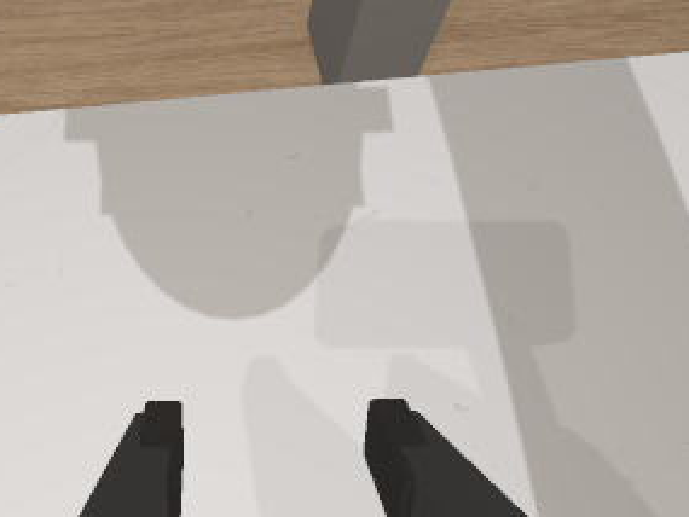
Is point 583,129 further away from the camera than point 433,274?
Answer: yes
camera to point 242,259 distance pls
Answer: 17.6 centimetres
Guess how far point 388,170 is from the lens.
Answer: 20.0 centimetres
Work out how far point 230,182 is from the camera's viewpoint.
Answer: 18.7 centimetres
